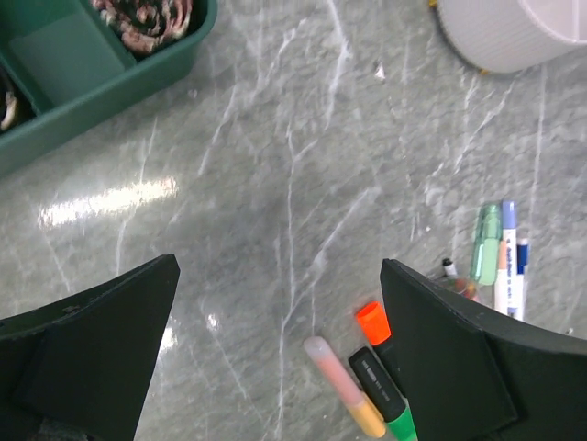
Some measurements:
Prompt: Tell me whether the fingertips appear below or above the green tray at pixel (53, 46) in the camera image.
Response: The fingertips appear below the green tray at pixel (53, 46) in the camera image.

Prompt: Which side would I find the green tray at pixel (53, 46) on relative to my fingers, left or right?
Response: Should be left.

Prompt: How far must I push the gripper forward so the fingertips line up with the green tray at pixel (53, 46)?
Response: Approx. 18.1 cm.

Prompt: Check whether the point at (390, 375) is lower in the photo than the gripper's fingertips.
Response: Yes.

